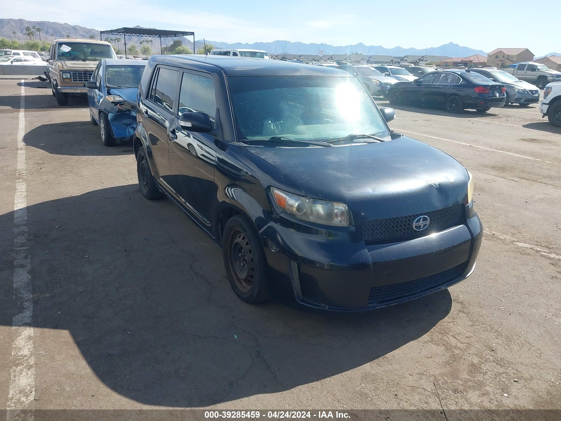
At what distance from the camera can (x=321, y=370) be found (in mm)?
3053

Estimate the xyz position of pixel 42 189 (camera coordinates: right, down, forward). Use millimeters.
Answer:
(-3640, -325, 6887)

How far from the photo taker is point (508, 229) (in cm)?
556

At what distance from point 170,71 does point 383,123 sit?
2.51m

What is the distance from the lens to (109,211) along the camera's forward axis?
602cm

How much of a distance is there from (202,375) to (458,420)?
5.27 feet

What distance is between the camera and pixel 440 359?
10.4 feet

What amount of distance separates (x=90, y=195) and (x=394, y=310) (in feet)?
16.0

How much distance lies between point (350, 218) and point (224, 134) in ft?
4.78

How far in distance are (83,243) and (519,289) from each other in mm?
4494

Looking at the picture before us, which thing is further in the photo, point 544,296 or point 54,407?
point 544,296

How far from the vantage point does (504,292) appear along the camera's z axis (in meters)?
4.07

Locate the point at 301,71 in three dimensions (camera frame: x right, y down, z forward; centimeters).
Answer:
(21, -140, 452)

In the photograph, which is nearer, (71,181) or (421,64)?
(71,181)

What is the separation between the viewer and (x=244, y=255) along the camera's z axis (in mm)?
3725

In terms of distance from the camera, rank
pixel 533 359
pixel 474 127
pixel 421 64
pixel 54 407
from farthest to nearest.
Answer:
pixel 421 64, pixel 474 127, pixel 533 359, pixel 54 407

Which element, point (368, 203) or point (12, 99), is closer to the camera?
point (368, 203)

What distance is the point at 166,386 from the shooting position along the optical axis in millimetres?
2875

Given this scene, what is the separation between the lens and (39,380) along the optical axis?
293 centimetres

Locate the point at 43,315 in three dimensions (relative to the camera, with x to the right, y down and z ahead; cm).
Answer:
(-192, 85, 365)

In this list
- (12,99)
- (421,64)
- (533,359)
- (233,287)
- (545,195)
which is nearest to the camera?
(533,359)

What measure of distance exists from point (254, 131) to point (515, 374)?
271 centimetres

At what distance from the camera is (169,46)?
68812mm
